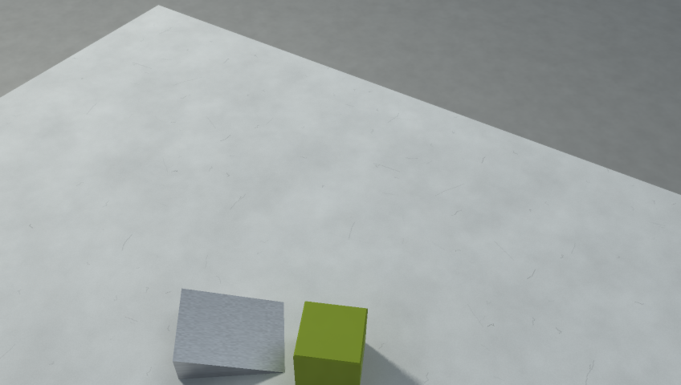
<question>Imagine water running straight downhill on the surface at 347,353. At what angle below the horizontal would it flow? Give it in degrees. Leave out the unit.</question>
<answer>0</answer>
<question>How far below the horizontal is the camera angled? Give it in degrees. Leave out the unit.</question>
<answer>45</answer>
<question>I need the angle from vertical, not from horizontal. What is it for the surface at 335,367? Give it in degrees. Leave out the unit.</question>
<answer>0</answer>
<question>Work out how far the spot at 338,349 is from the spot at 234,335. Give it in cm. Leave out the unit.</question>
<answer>8.5</answer>
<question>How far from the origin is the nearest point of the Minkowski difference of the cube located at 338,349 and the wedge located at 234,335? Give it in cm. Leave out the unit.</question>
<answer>1.0</answer>
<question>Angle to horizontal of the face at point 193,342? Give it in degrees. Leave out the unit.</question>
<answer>18</answer>
